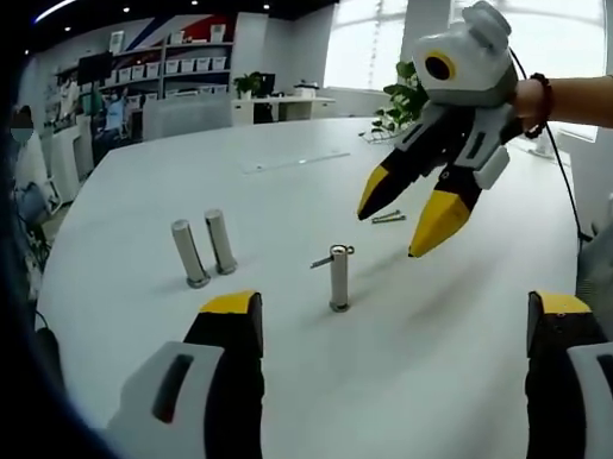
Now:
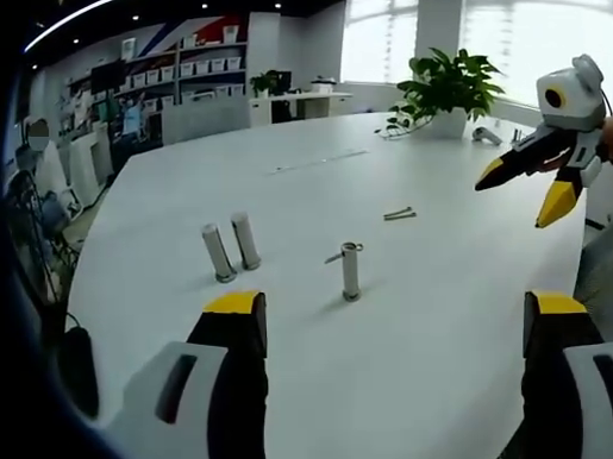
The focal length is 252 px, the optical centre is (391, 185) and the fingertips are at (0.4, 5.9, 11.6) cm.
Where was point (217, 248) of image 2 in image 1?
[188, 249]
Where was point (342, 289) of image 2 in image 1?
[329, 298]
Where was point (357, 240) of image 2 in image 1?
[347, 243]
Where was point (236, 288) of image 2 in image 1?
[226, 289]
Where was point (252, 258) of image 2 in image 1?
[228, 261]
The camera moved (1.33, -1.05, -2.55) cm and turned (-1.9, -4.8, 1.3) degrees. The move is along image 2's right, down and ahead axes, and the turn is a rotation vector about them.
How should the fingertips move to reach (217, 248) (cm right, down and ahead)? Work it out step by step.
Match in image 1: (188, 249)
Lens distortion: too large to triangulate
Depth by eye ≈ 20.8 cm
Right of the camera ≈ -17.9 cm
Down from the camera ≈ 6.5 cm
Offset = (right, down, depth) − fingertips = (-17.9, 6.5, 20.8) − (0.4, 5.9, 11.6) = (-18.3, 0.6, 9.2) cm
Between the fingers? no
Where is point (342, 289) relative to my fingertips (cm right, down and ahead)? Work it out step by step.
Match in image 1: (329, 298)
Lens distortion: too large to triangulate
Depth by eye ≈ 24.2 cm
Right of the camera ≈ -5.1 cm
Down from the camera ≈ 10.8 cm
Offset = (right, down, depth) − fingertips = (-5.1, 10.8, 24.2) − (0.4, 5.9, 11.6) = (-5.5, 4.9, 12.6) cm
Between the fingers? no
